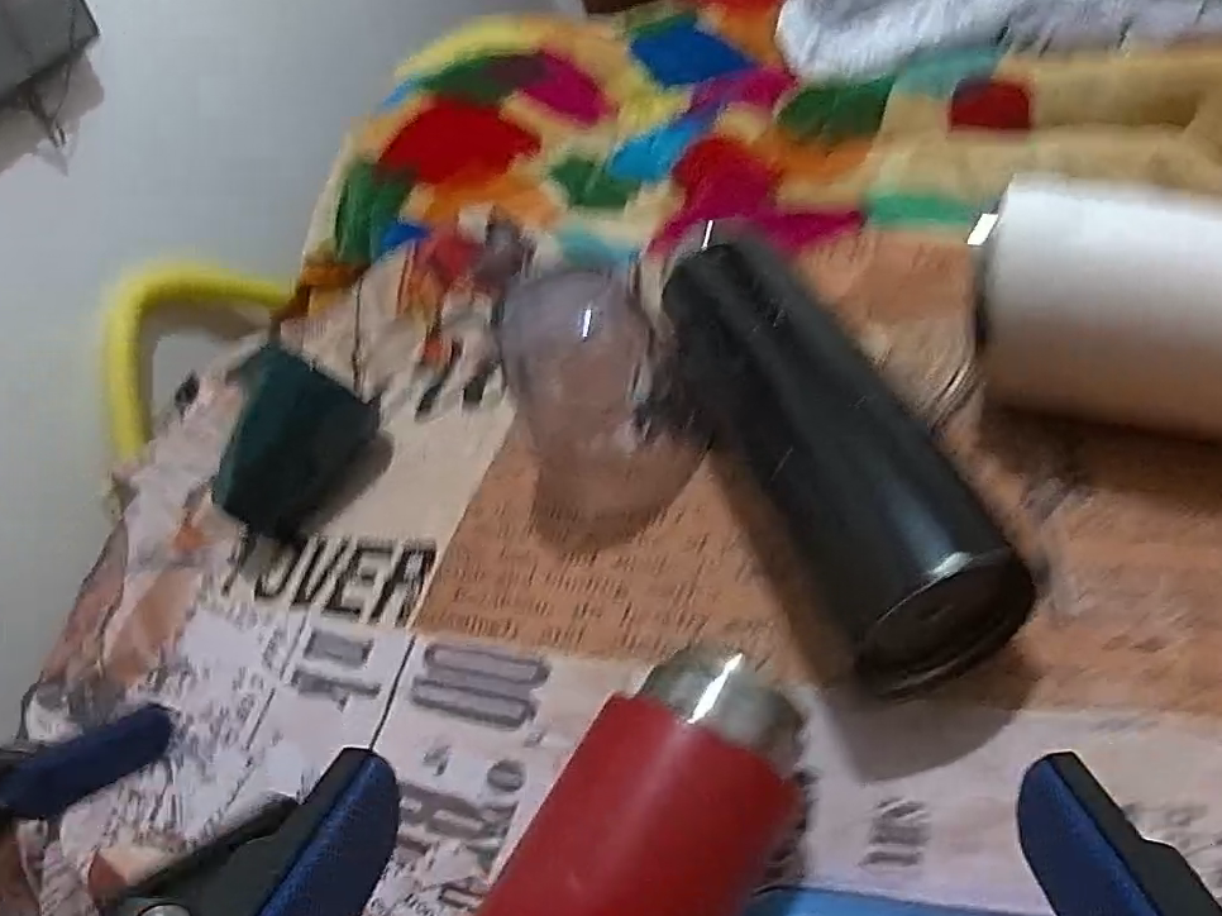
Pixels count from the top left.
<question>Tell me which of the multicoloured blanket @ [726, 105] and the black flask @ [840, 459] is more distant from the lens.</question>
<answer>the multicoloured blanket</answer>
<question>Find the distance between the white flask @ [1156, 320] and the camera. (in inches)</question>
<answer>approx. 8.5 in</answer>
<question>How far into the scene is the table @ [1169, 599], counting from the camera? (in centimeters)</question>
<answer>approx. 22.5 cm</answer>
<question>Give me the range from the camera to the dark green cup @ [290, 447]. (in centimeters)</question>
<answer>approx. 34.4 cm</answer>
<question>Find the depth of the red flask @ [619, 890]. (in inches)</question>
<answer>approx. 6.5 in</answer>
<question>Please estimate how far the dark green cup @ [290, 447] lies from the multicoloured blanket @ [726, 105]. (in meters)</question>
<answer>approx. 0.609 m</answer>
